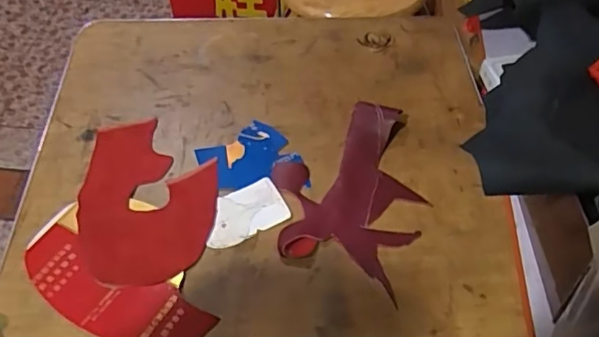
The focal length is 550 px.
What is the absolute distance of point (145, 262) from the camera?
617mm

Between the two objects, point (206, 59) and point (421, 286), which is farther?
point (206, 59)

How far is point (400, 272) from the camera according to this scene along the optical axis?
61.8 cm

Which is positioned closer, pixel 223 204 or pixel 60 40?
pixel 223 204

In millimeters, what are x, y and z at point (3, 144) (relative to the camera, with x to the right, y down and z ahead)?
(-756, -63, 1455)

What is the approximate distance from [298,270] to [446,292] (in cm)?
16.8

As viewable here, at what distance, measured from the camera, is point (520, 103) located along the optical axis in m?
0.482

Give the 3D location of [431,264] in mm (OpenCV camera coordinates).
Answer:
(152, 110, 624)

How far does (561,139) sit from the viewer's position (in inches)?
17.46

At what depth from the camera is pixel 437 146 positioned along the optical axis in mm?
739

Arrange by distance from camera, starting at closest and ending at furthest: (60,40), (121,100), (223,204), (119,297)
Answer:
(119,297), (223,204), (121,100), (60,40)

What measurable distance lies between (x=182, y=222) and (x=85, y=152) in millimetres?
175

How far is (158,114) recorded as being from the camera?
77.1 centimetres

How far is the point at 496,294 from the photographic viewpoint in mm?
601

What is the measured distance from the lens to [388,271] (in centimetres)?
62.0

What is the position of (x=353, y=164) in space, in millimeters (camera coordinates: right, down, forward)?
(71, -5, 712)

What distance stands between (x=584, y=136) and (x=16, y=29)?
179.1 cm

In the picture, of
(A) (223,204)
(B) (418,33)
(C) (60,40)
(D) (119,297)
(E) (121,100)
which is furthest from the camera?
(C) (60,40)

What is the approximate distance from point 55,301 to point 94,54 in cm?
38.9

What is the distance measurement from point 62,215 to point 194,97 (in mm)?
238

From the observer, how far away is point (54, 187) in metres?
0.680

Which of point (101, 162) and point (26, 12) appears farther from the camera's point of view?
point (26, 12)

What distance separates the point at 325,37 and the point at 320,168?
289 mm
